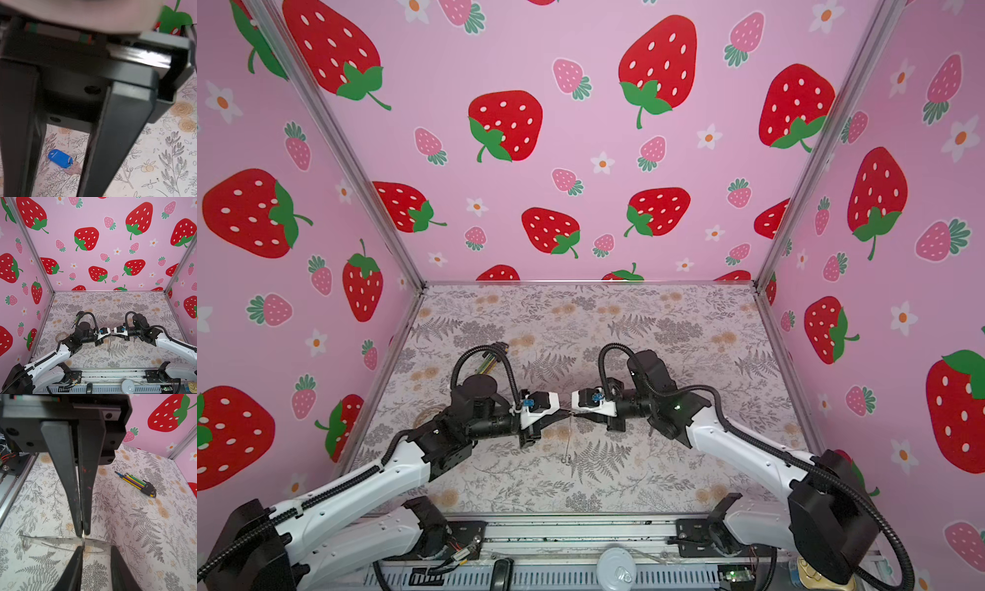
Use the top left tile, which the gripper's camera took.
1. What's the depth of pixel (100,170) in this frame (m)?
Roughly 0.099 metres from the viewpoint.
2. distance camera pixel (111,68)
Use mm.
Depth: 107 millimetres.
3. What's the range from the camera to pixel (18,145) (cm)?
Close to 9.7 centimetres.
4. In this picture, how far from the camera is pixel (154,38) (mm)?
Pixel (154,38) sits about 117 millimetres away.
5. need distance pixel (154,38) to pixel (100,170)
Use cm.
approx 6.0 centimetres
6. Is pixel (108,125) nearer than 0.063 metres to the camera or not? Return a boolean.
False
